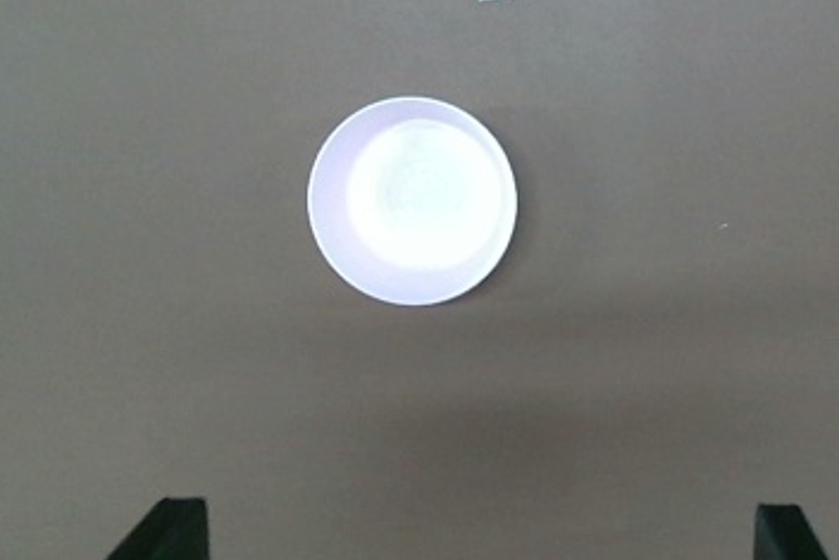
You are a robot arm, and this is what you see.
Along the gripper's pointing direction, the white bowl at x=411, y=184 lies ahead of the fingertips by 407 mm.
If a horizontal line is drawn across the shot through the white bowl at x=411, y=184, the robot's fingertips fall below it.
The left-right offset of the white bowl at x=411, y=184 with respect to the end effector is 72 mm to the left.
